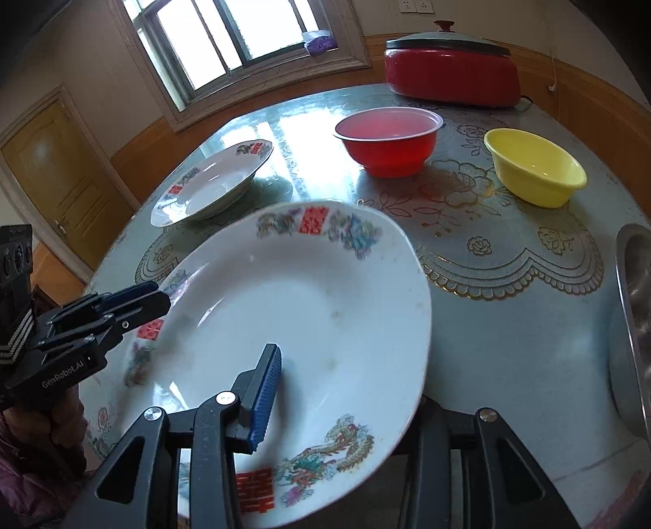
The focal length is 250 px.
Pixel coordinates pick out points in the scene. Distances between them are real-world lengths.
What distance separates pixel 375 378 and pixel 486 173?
25.5cm

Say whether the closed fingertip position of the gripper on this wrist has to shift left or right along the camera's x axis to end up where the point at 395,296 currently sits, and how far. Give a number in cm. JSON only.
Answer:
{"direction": "right", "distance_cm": 3.0}

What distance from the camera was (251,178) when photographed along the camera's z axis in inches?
10.74

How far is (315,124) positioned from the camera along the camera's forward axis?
16.20 inches

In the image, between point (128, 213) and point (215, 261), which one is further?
point (128, 213)

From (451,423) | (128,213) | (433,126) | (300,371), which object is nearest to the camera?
(451,423)

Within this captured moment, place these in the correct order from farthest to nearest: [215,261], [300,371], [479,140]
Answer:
1. [479,140]
2. [215,261]
3. [300,371]

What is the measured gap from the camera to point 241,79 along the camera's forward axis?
106.2cm

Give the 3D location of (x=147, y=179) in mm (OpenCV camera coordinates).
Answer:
(-1614, -981, 1773)

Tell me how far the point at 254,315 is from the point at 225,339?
0.026m

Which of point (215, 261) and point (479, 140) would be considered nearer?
point (215, 261)

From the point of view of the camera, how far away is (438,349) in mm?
132

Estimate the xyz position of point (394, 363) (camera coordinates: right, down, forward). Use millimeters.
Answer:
(26, 27, 81)

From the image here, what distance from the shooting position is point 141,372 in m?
0.138

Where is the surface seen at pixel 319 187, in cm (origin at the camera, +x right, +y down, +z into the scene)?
(-0.1, -10.7, 26.2)

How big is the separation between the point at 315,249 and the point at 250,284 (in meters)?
0.055

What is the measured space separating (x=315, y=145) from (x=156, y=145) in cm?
196.3

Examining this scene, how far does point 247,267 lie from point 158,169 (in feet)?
7.349

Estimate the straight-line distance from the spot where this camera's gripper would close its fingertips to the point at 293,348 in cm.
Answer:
1.6

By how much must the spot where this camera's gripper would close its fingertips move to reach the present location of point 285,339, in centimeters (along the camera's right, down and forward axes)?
(-2.1, -0.5, 0.9)

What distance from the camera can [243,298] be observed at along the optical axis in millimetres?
168

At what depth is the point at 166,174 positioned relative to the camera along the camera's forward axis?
171.0 centimetres

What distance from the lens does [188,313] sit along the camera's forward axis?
0.560 feet

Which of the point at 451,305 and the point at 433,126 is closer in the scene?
the point at 451,305

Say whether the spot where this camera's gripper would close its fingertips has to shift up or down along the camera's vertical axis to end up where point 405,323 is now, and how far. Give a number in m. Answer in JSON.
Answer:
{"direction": "up", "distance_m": 0.022}

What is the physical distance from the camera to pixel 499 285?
140 mm

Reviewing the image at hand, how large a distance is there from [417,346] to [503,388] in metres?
0.085
